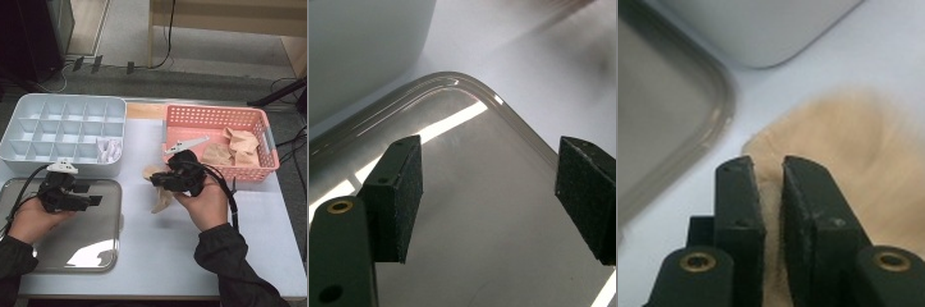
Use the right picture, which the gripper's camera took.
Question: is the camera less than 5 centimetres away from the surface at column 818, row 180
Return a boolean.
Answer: False

